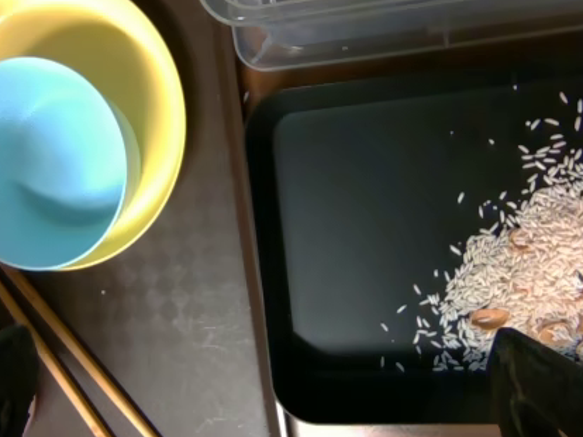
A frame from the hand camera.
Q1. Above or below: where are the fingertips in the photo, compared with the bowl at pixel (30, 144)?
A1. below

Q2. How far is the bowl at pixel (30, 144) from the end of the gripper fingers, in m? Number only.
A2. 0.268

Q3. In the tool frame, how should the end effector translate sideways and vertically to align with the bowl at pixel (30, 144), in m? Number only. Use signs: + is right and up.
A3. (-0.153, -0.021)

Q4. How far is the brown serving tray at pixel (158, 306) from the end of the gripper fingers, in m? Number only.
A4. 0.224

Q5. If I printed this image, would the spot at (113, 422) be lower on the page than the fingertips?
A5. yes

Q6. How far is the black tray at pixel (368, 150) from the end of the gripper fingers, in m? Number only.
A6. 0.199

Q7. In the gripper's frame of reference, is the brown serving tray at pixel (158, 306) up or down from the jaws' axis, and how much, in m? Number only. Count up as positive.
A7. -0.121

